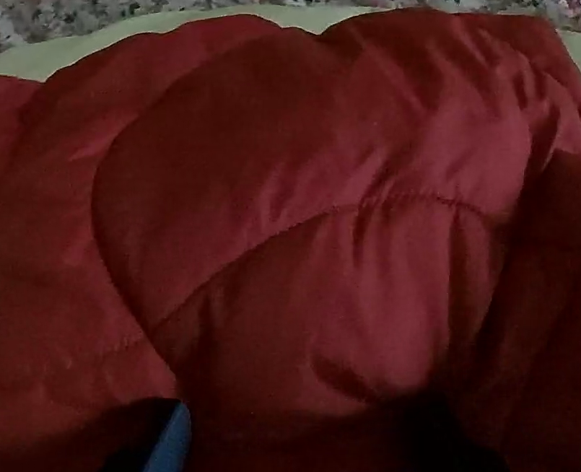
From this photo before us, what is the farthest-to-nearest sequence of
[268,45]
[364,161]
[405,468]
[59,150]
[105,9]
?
[105,9] > [268,45] > [59,150] > [364,161] > [405,468]

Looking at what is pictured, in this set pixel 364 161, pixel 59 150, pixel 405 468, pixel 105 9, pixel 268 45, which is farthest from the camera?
pixel 105 9

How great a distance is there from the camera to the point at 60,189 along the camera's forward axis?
136 millimetres

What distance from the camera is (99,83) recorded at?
0.598ft

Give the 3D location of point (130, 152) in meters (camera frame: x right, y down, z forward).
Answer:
(-0.056, -0.030, 0.147)

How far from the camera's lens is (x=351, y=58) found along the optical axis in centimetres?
14.9

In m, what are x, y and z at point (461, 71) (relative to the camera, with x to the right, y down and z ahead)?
(0.060, -0.060, 0.144)

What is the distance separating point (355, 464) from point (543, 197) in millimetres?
104

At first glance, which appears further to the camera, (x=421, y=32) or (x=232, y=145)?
(x=421, y=32)

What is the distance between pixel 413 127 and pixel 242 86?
6.4 centimetres

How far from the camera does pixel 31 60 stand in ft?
1.492

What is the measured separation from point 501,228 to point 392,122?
0.047 m

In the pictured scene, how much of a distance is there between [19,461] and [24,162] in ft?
0.358

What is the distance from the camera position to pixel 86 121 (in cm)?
16.5

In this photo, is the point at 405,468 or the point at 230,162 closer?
the point at 405,468

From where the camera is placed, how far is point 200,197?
0.120 meters

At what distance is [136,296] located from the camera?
0.115 m

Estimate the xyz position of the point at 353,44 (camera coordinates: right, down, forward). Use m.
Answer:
(0.023, -0.074, 0.159)

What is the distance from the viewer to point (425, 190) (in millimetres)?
122

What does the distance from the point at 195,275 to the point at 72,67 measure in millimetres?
167

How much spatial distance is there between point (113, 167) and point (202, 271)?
2.29 inches

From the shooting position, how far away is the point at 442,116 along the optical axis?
0.431ft
